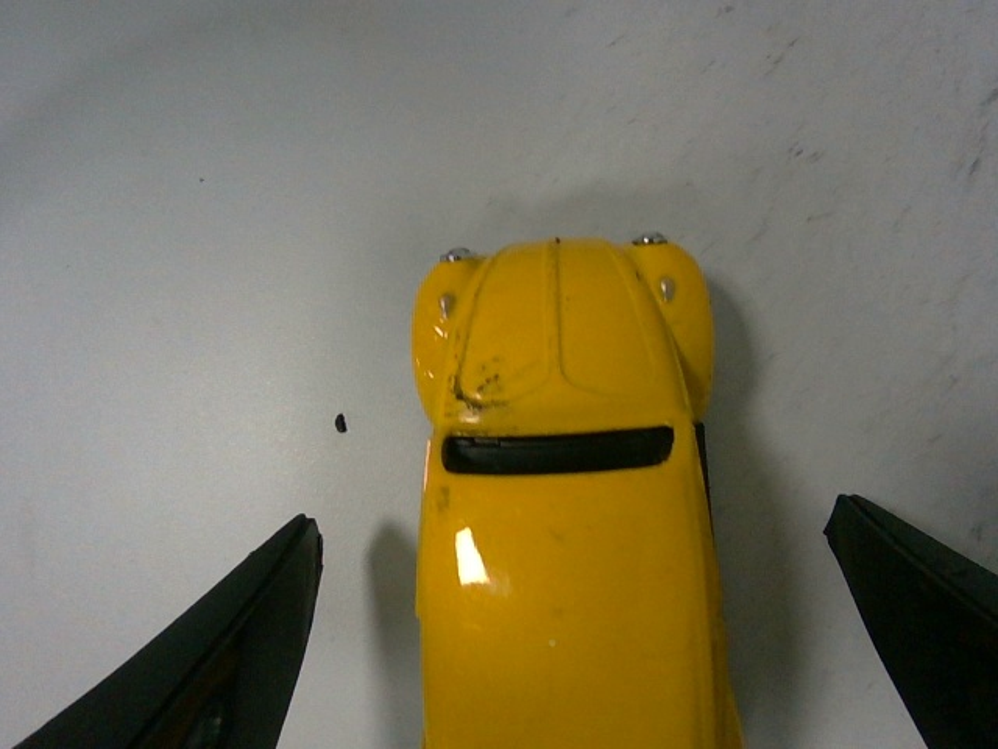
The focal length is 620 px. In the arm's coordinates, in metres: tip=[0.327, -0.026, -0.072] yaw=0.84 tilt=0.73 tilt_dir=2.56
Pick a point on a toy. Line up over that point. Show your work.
Toy: at (562, 500)
Spot straight below the gripper: (548, 521)
Offset right in the picture ≈ 0.002 m
Offset up in the picture ≈ 0.003 m
Picture right, in the arm's axes = (cos(yaw), sin(yaw)) = (cos(0.84), sin(0.84)) = (0.667, 0.745)
Picture up, in the arm's axes = (-sin(yaw), cos(yaw)) = (-0.745, 0.667)
Move = offset right × picture right + offset up × picture up = 0.002 × (0.667, 0.745) + 0.003 × (-0.745, 0.667) = (-0.001, 0.003) m
Goal = tip + move = (0.327, -0.026) + (-0.001, 0.003) = (0.326, -0.023) m
Distance to move = √((-0.001)² + 0.003²) = 0.003 m
Lined up already (within 0.02 m)? 0.003 < 0.02, so yes
